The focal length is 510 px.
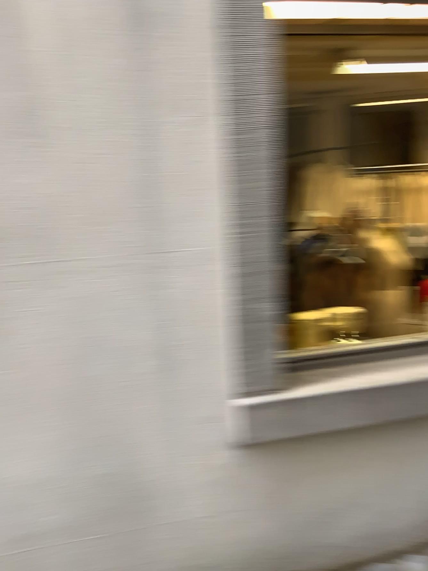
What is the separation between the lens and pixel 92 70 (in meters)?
1.27

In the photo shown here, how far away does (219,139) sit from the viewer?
1.41 meters

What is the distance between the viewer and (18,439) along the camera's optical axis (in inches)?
56.4

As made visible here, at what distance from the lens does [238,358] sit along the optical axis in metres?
1.57

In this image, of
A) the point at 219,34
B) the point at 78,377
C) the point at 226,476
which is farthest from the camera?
the point at 226,476

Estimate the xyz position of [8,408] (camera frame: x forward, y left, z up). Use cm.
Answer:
(140, 56, -34)

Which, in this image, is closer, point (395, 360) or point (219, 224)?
point (219, 224)

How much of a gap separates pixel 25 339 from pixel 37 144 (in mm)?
511

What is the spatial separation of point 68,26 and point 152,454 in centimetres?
120

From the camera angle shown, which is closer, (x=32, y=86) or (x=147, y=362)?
(x=32, y=86)

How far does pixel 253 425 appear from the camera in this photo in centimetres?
160

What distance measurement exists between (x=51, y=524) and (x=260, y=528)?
0.68 metres

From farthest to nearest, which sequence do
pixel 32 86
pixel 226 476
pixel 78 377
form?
pixel 226 476 > pixel 78 377 > pixel 32 86

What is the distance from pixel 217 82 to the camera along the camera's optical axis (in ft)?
4.49

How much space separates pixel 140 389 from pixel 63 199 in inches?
22.9

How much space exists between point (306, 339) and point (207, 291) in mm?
512

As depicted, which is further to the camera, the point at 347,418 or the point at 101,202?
the point at 347,418

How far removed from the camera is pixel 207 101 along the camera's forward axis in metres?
1.37

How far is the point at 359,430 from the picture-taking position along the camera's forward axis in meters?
1.77

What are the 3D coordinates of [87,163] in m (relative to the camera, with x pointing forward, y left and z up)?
(1.32, 0.33, 0.32)

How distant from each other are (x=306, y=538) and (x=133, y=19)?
67.1 inches

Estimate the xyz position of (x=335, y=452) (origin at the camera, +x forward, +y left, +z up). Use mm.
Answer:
(1754, -409, -563)

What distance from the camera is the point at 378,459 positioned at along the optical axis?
1.81 meters
